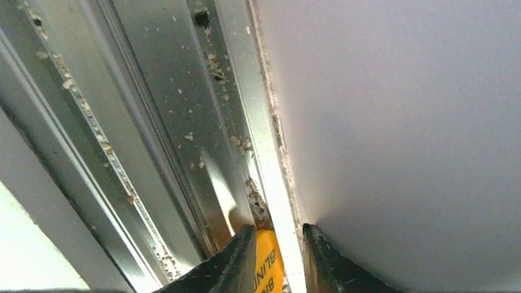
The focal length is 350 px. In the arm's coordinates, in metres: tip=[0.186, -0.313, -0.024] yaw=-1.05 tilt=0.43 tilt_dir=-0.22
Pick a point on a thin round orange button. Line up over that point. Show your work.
Thin round orange button: at (268, 274)
Going straight down, the gripper lands at: (268, 207)
Offset right in the picture ≈ -0.006 m
Offset up in the picture ≈ -0.028 m
Picture right, in the arm's axes = (cos(yaw), sin(yaw)) = (cos(-1.05), sin(-1.05)) = (0.498, -0.867)
Picture up, in the arm's axes = (-sin(yaw), cos(yaw)) = (0.867, 0.498)
Move = offset right × picture right + offset up × picture up = -0.006 × (0.498, -0.867) + (-0.028) × (0.867, 0.498) = (-0.027, -0.009) m
New position = tip + move = (0.186, -0.313) + (-0.027, -0.009) = (0.159, -0.322) m
Length of the move = √((-0.027)² + (-0.009)²) = 0.028 m
Already lined up (within 0.02 m)? 0.028 ≥ 0.02, so no
